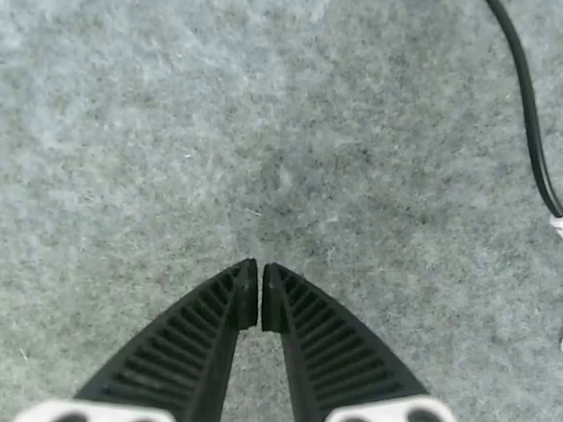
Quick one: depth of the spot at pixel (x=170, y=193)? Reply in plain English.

The camera is 14cm from the spot at pixel (x=170, y=193).

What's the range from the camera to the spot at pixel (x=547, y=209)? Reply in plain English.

Roughly 15cm.

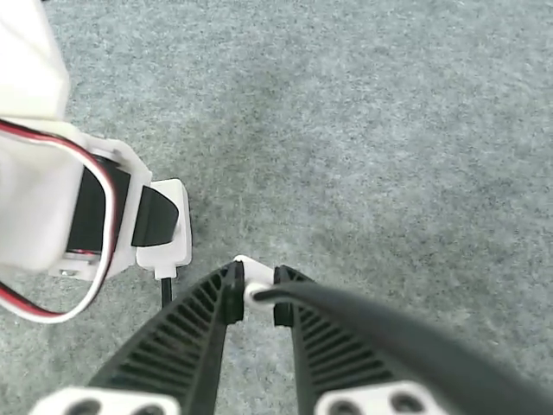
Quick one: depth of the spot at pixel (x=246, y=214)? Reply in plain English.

The camera is 24cm from the spot at pixel (x=246, y=214).

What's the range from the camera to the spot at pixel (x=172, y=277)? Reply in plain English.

Roughly 23cm.

